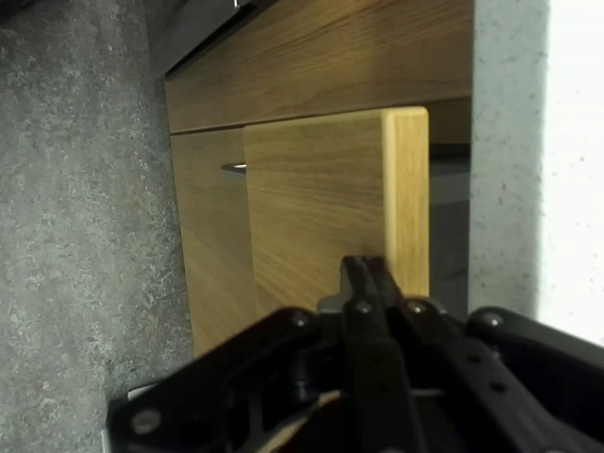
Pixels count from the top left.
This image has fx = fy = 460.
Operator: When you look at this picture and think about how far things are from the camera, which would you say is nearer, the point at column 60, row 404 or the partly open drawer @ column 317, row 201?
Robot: The partly open drawer @ column 317, row 201
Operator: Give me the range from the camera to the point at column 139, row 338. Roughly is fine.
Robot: 39in
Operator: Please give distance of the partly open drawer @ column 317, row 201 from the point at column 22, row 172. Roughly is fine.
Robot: 33in
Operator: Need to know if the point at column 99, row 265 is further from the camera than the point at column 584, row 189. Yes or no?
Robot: Yes
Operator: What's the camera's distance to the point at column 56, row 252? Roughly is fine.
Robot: 35in
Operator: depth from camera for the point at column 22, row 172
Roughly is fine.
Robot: 33in
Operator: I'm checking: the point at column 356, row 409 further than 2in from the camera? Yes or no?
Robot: Yes
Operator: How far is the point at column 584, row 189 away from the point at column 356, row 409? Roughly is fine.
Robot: 4in
